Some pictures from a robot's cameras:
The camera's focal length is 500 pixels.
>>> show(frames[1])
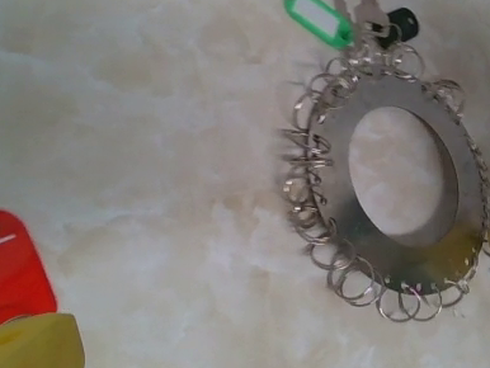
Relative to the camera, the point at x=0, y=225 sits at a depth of 186 mm.
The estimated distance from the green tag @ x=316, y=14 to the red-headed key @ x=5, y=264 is 207 mm.
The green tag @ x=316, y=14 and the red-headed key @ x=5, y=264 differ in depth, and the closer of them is the red-headed key.
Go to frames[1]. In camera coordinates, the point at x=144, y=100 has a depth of 223 mm.
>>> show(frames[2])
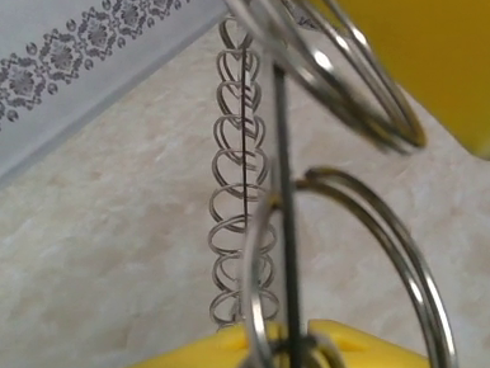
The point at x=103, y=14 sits 662 mm from the camera.
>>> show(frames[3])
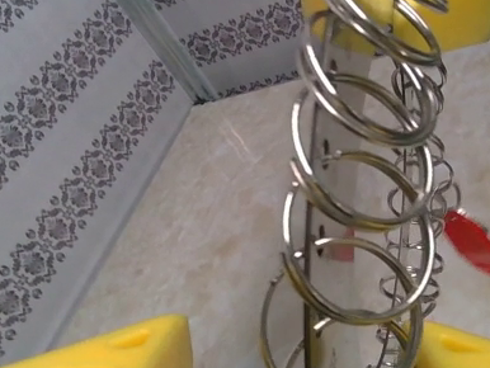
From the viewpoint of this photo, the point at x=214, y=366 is 519 mm away.
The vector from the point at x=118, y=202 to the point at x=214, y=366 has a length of 401 mm.
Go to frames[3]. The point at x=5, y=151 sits 706 mm from the camera.
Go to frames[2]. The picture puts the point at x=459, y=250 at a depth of 419 mm.
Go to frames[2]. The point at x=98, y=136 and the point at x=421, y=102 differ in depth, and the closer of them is the point at x=421, y=102.
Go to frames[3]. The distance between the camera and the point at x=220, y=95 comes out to 1020 mm.
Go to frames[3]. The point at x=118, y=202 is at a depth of 845 mm.
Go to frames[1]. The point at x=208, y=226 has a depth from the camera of 230 mm.
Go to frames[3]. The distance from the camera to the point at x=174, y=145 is 900 mm.
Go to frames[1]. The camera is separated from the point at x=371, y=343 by 267 mm.
